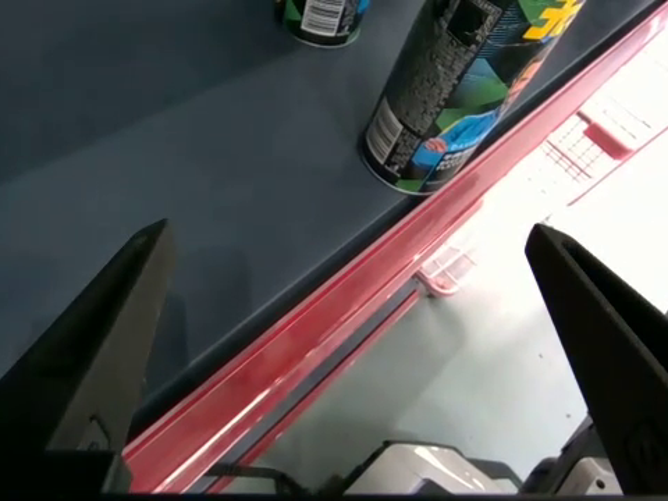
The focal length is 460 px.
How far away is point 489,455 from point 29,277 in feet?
4.004

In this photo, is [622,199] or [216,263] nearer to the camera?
[216,263]

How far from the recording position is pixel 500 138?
0.339 meters

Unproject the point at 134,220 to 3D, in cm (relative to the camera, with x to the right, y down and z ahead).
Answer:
(-10.6, -1.6, 23.7)

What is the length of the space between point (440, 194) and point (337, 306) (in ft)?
0.350

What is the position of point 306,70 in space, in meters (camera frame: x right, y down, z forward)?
(-0.020, -0.128, 0.327)

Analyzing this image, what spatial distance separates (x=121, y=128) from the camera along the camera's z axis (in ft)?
0.866

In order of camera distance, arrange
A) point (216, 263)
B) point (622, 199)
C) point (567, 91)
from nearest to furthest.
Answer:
1. point (216, 263)
2. point (567, 91)
3. point (622, 199)

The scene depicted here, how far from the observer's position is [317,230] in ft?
0.855

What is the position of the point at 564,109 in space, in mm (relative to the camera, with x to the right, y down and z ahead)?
(204, -125, 414)

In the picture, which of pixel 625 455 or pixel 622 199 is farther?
pixel 622 199

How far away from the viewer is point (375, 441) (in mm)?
1097

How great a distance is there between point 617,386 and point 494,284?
1403 mm

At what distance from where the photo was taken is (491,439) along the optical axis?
1.197m

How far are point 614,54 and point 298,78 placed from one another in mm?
335

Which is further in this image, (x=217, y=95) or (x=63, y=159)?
(x=217, y=95)

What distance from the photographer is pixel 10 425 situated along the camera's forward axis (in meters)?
0.066

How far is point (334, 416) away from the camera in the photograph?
1096mm

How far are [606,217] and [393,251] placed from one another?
1.635 metres

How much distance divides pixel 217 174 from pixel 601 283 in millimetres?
211

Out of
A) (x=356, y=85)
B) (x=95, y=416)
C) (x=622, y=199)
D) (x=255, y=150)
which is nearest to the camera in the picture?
(x=95, y=416)

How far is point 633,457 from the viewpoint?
8.7cm

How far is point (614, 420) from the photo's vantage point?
3.66 inches
